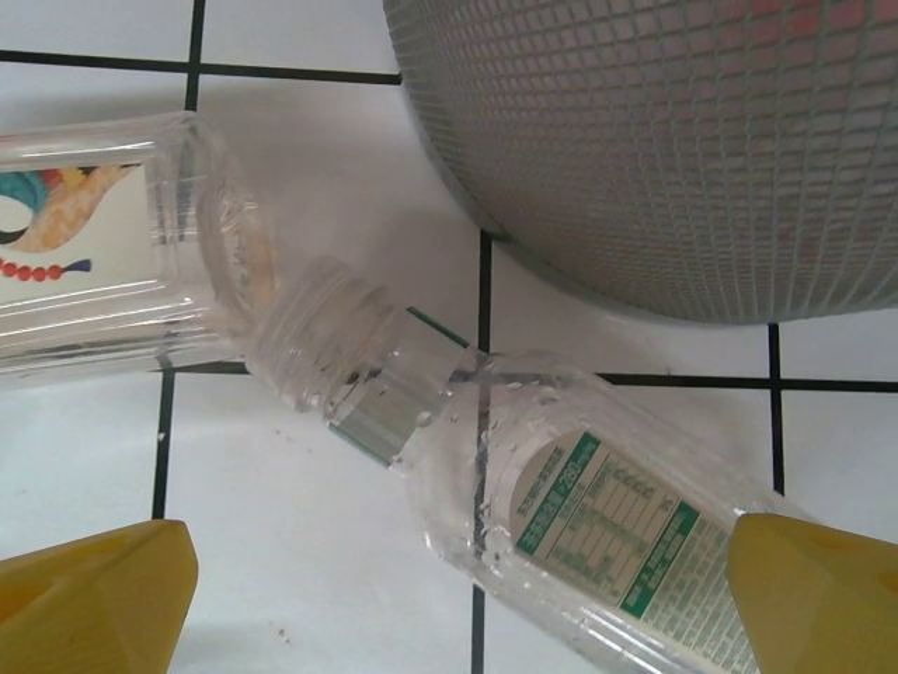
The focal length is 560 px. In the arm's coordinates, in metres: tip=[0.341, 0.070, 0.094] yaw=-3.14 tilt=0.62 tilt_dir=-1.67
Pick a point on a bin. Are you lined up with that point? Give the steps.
Bin: at (675, 141)
Spot straight below the gripper: (450, 518)
Gap right in the picture ≈ 0.036 m
Gap up in the picture ≈ 0.066 m
Picture right, in the arm's axes = (cos(yaw), sin(yaw)) = (cos(-3.14), sin(-3.14)) = (-1.000, -0.002)
Picture up, in the arm's axes = (-sin(yaw), cos(yaw)) = (0.002, -1.000)
Move = gap right × picture right + gap up × picture up = 0.036 × (-1.000, -0.002) + 0.066 × (0.002, -1.000) = (-0.036, -0.066) m
New position = tip + move = (0.341, 0.070) + (-0.036, -0.066) = (0.305, 0.004) m
Length of the move = √((-0.036)² + (-0.066)²) = 0.075 m
Lined up (within 0.02 m)? 0.075 ≥ 0.02, so no
